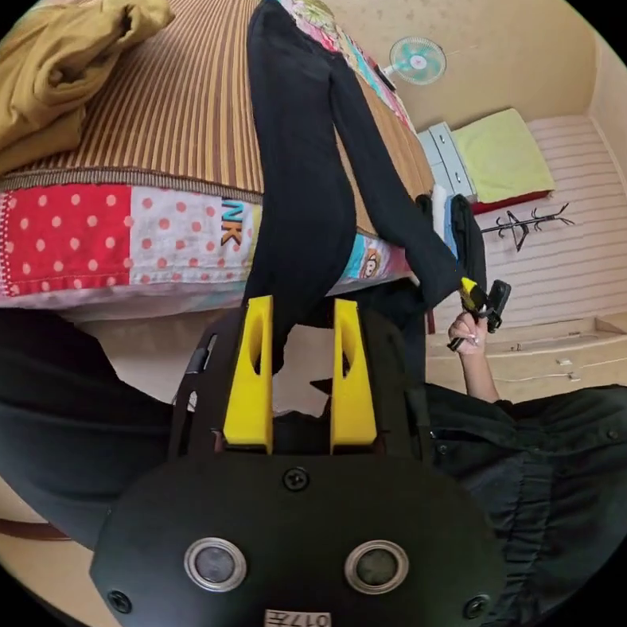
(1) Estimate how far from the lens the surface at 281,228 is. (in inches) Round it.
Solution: 14
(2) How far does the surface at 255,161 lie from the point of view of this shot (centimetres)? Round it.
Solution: 35
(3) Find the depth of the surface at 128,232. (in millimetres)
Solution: 217
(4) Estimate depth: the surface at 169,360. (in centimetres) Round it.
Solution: 109
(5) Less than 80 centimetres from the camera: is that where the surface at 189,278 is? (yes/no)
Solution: yes
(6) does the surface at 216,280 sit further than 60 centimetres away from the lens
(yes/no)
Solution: no
